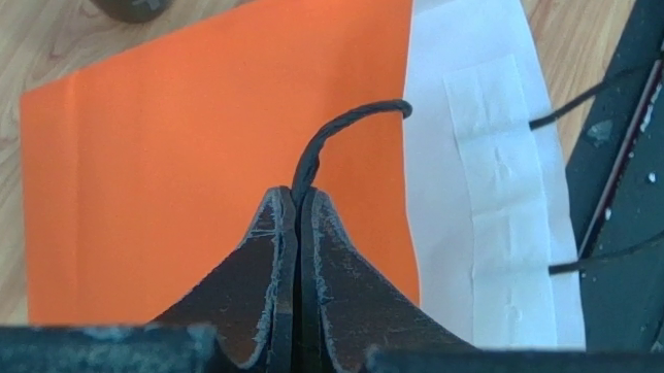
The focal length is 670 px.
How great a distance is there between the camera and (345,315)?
8.2cm

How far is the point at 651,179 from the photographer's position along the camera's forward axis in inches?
19.50

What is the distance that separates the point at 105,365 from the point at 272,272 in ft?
0.213

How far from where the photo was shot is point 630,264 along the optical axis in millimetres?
486

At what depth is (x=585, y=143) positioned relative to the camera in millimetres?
513

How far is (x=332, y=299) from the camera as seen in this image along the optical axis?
0.088 m

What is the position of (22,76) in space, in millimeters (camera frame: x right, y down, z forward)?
(-230, -81, 480)

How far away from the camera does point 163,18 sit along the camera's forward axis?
0.494 metres

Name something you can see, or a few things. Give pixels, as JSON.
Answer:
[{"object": "black cord handle", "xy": [351, 117]}]

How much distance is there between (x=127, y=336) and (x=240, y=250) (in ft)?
0.240

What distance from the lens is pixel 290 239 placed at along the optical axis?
4.43 inches

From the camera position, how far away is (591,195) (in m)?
0.506

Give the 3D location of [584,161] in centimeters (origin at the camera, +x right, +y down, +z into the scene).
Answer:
(18.9, -2.0, 51.1)

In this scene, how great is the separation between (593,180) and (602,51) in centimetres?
10.0
